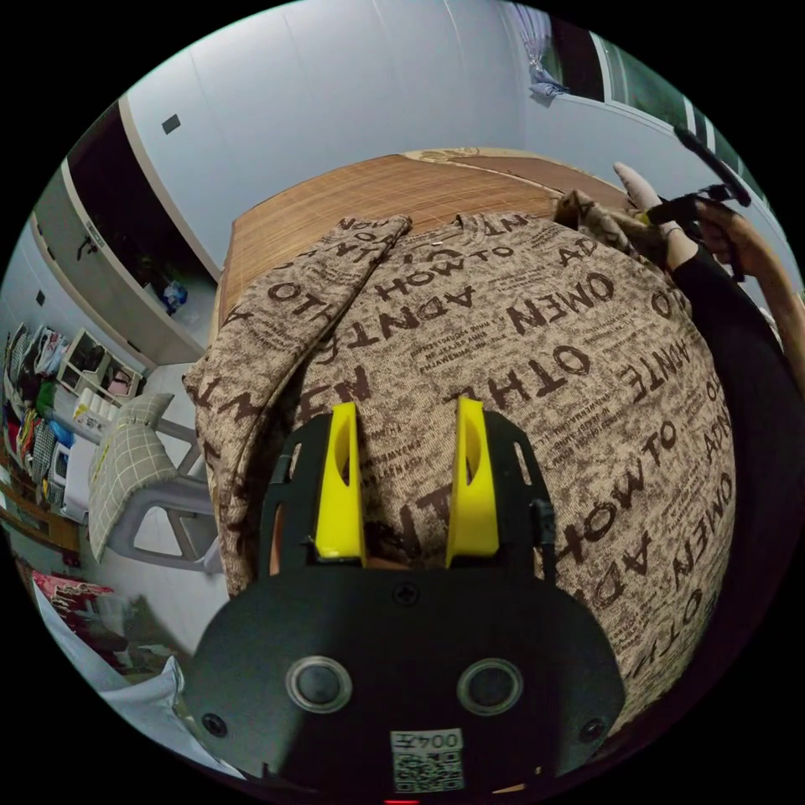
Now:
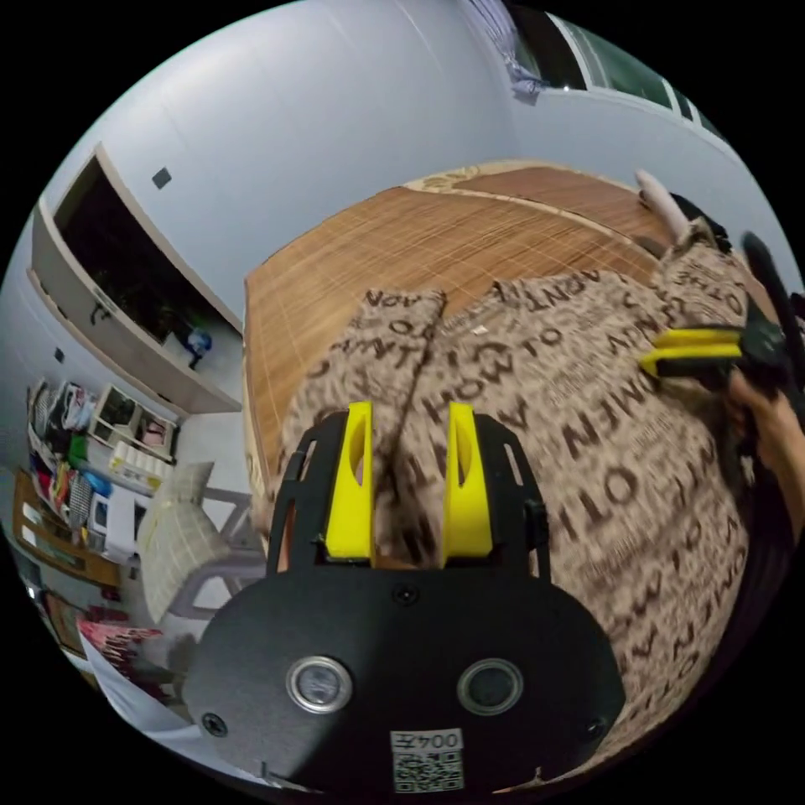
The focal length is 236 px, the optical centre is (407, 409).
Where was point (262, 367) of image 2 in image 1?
[238, 277]
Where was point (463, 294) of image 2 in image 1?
[434, 223]
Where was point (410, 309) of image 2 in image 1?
[377, 228]
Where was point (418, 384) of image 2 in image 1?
[372, 274]
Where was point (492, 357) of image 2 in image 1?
[445, 259]
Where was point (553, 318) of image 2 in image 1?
[507, 240]
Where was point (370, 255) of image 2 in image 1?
[355, 199]
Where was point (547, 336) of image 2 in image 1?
[500, 251]
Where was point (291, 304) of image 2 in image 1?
[274, 234]
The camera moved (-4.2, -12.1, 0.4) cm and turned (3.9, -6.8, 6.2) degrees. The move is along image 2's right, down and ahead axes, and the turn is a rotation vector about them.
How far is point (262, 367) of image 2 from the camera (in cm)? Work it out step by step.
In image 1: (238, 277)
Lens distortion: too large to triangulate
Depth by eye ≈ 42.2 cm
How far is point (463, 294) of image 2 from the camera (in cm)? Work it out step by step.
In image 1: (434, 223)
Lens distortion: too large to triangulate
Depth by eye ≈ 35.0 cm
